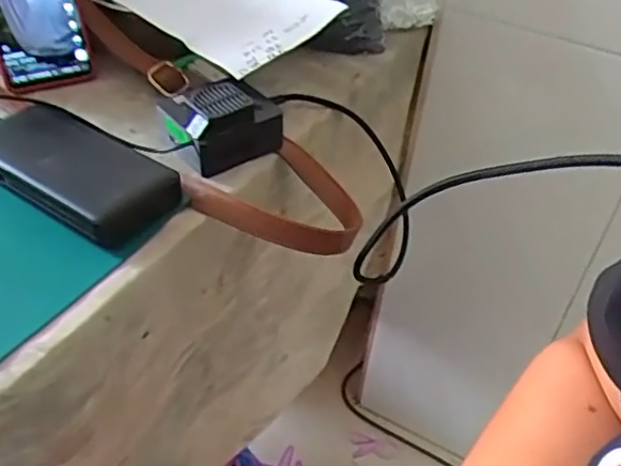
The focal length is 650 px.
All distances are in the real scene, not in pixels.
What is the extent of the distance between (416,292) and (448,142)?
211 millimetres

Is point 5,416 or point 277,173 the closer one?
point 5,416

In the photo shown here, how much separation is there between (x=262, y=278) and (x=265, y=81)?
18.7cm

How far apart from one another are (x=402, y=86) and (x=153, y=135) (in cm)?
34.2

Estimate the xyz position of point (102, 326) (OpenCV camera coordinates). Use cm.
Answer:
(-12.4, 5.6, 38.6)

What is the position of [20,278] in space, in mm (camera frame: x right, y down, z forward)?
(-262, 41, 587)

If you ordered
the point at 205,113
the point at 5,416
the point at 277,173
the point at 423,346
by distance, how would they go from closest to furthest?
the point at 5,416 → the point at 205,113 → the point at 277,173 → the point at 423,346

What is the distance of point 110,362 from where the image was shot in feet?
1.322

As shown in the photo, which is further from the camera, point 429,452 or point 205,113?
point 429,452

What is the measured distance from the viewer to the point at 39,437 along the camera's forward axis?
1.203 ft

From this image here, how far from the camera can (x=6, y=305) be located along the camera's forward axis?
1.977 ft

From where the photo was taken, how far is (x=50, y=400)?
36.3 cm

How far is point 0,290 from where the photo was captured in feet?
1.945

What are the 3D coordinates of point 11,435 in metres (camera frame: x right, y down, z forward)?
(-0.160, 0.108, 0.347)

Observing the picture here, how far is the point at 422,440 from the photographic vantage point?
3.756ft

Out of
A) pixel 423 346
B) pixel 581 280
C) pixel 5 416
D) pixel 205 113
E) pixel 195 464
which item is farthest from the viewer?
pixel 423 346

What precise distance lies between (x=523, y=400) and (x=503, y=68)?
22.08 inches

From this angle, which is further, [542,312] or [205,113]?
[542,312]

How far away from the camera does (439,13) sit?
721mm

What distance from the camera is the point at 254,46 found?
1.734 ft

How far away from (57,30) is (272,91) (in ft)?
0.636

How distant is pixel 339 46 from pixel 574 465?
1.529ft

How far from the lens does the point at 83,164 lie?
0.442m
